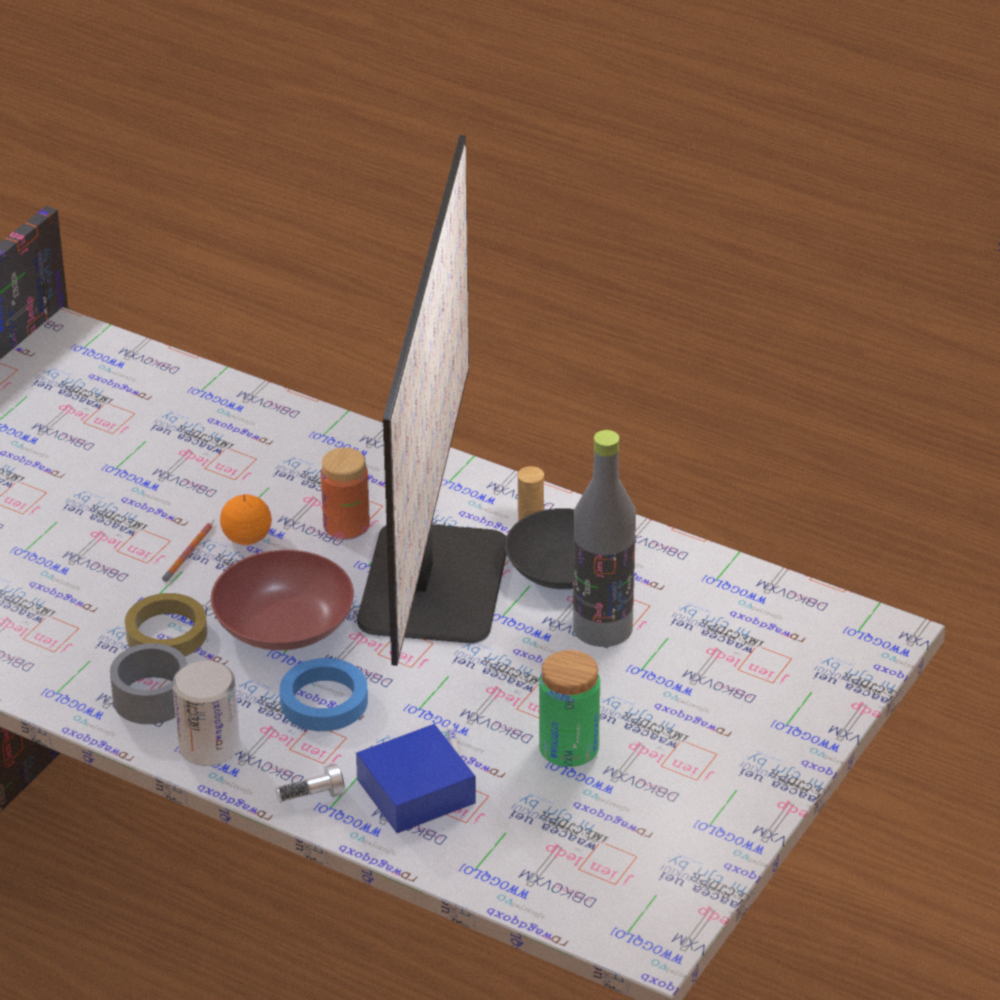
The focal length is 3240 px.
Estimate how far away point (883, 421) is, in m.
5.67
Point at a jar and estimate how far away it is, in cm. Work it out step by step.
Location: (345, 493)
Endpoints: (342, 447), (347, 539)
Size in pixels = sqrt((347 - 342)**2 + (539 - 447)**2) = 92 px
Physical size ~ 12.2 cm
Depth = focal length * physical size / size in pixels = 3240 * 12.2 / 92 = 429.7 cm
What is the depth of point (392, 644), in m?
3.81
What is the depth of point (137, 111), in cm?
648.2
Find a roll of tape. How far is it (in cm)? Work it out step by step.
Location: (168, 607)
Endpoints: (126, 615), (206, 629)
Size in pixels = sqrt((206 - 126)**2 + (629 - 615)**2) = 81 px
Physical size ~ 10.5 cm
Depth = focal length * physical size / size in pixels = 3240 * 10.5 / 81 = 420.0 cm
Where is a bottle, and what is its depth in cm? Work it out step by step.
Location: (604, 552)
Endpoints: (574, 537), (635, 539)
Size in pixels = sqrt((635 - 574)**2 + (539 - 537)**2) = 61 px
Physical size ~ 7.5 cm
Depth = focal length * physical size / size in pixels = 3240 * 7.5 / 61 = 398.4 cm
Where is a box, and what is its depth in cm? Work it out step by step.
Location: (416, 778)
Endpoints: (369, 795), (462, 760)
Size in pixels = sqrt((462 - 369)**2 + (795 - 760)**2) = 99 px
Physical size ~ 11.6 cm
Depth = focal length * physical size / size in pixels = 3240 * 11.6 / 99 = 379.6 cm
